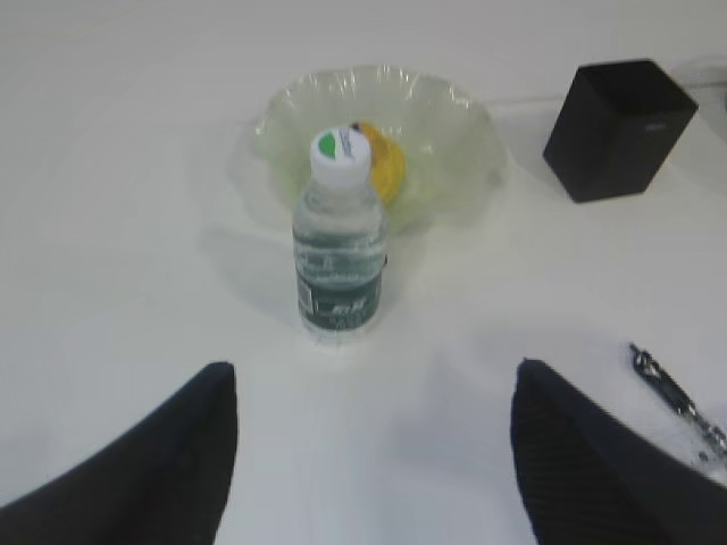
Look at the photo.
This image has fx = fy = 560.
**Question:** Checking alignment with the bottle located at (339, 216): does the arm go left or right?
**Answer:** left

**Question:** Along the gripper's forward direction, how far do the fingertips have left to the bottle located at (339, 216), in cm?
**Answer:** 19.7 centimeters

